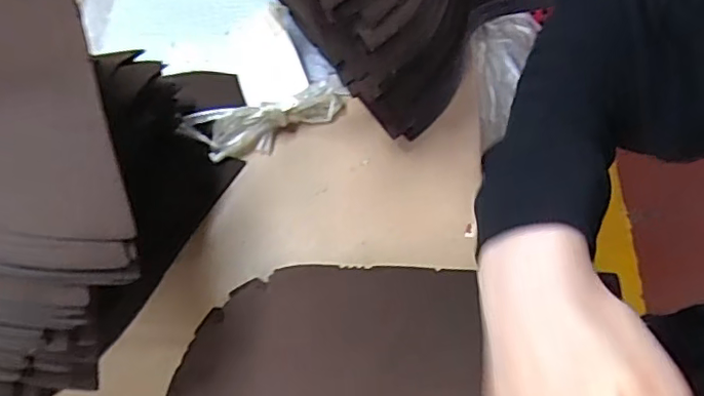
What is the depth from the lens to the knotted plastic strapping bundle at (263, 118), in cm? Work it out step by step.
Opposite edges: (178, 132), (345, 88)
True size across the view ≈ 13.5 cm
Apparent size = √((345 − 178)² + (132 − 88)²) = 173 px
Focal length ≈ 610 px
Depth = focal length × true size ÷ apparent size = 610 × 13.5 ÷ 173 = 47.6 cm
